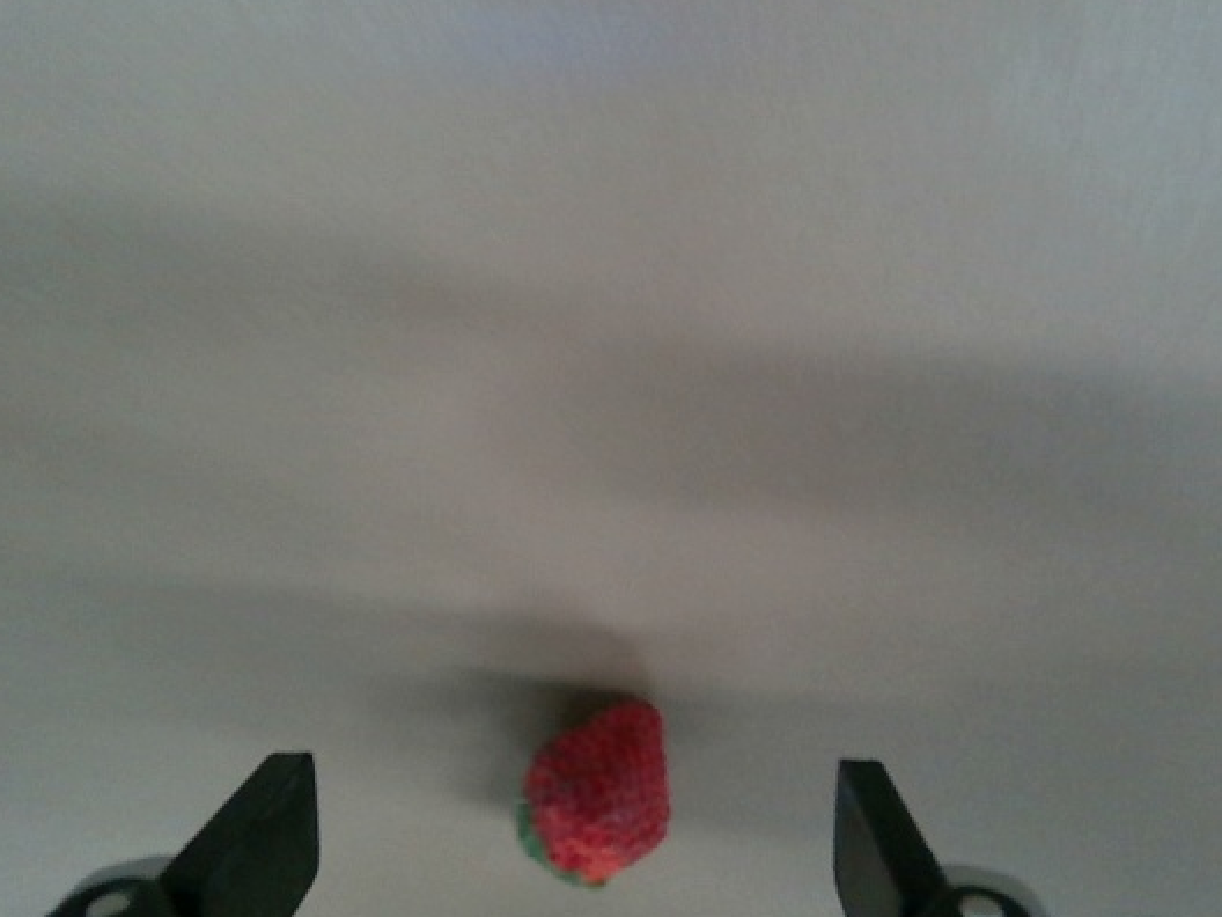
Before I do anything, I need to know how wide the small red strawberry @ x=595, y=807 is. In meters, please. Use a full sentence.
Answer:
In reality, the small red strawberry @ x=595, y=807 is 0.036 m wide.
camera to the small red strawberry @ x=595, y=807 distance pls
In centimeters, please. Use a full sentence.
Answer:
The small red strawberry @ x=595, y=807 sits 18.9 cm from the camera.
